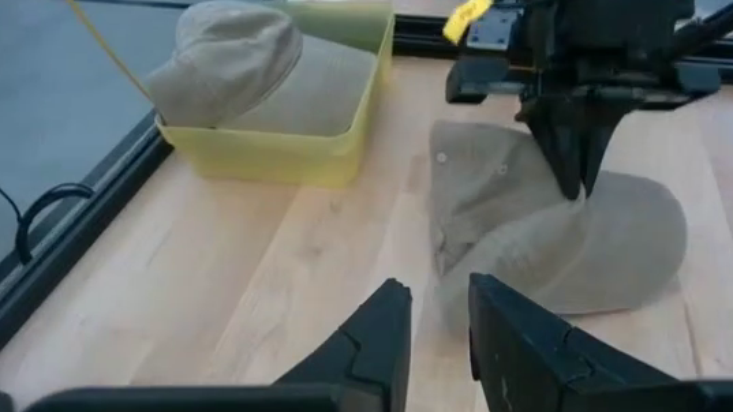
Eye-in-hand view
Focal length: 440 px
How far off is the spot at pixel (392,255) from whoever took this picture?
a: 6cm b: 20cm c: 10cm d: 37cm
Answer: d
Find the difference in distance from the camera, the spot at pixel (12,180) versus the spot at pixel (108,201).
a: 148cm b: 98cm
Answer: a
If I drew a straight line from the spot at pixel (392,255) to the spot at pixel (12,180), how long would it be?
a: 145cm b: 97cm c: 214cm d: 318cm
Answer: c
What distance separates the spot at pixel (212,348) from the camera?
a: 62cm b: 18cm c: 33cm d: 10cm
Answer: c
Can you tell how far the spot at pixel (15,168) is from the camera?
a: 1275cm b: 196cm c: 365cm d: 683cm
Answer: b
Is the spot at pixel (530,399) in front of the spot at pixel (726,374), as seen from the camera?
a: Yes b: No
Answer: a
